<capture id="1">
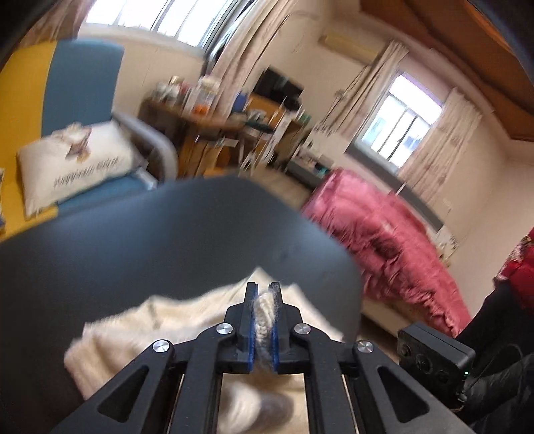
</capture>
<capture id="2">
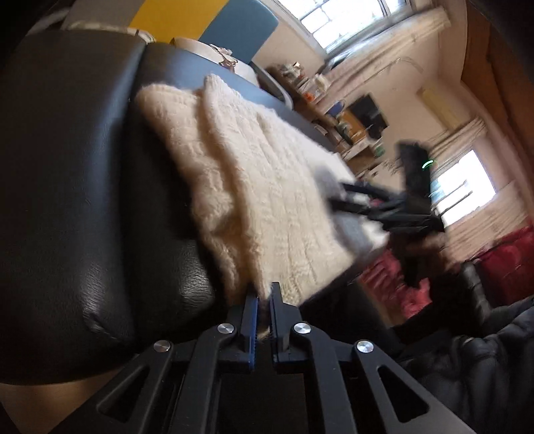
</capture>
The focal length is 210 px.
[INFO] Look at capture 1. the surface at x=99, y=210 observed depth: 0.299 metres
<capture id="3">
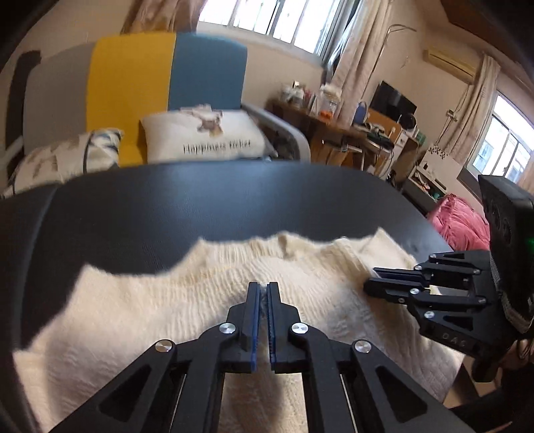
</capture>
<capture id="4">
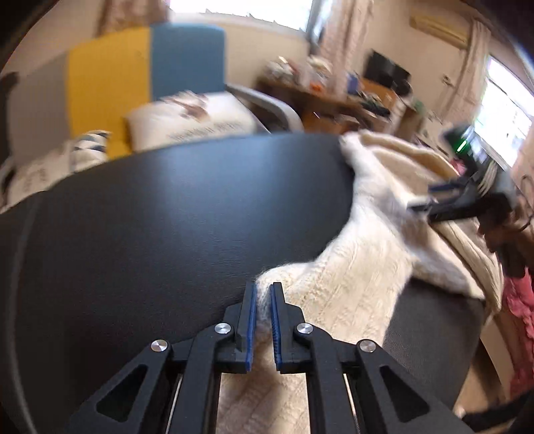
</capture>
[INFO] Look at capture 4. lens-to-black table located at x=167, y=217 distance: 0.223 metres
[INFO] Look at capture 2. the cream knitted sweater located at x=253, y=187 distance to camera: 0.143 metres
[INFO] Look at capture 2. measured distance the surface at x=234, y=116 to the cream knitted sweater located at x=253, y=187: 0.091 metres
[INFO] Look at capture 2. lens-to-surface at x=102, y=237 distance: 0.096 metres
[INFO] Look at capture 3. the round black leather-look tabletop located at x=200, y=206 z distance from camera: 0.270 metres
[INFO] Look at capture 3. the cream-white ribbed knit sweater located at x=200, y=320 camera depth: 0.123 metres
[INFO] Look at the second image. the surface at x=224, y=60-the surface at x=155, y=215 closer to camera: the surface at x=155, y=215
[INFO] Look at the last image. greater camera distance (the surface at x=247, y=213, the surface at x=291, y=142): the surface at x=291, y=142
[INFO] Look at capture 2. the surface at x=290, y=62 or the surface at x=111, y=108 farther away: the surface at x=290, y=62
